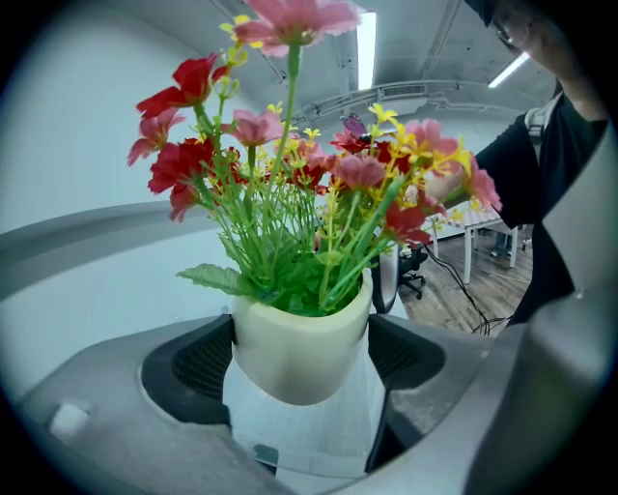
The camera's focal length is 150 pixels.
(1) How far away from the viewer does the point at (185, 292) sit? Use inches. Answer in JSON.
Solution: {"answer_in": 25}
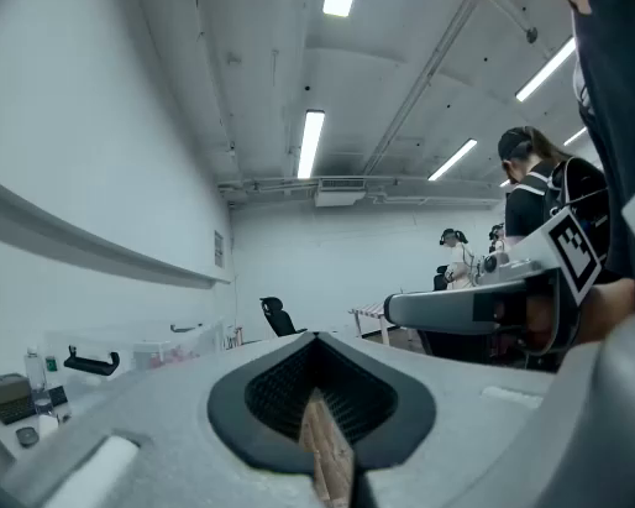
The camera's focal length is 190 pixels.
(2) How far away from the viewer does the point at (310, 186) sit? Use inches. Answer in JSON.
Solution: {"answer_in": 138}
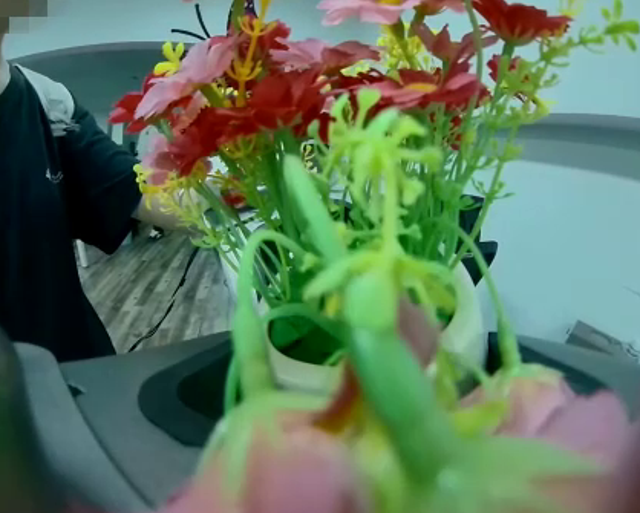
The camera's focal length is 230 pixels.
(3) How far away from the viewer does the point at (512, 189) sit? Use inches. Answer in JSON.
Solution: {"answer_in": 29}
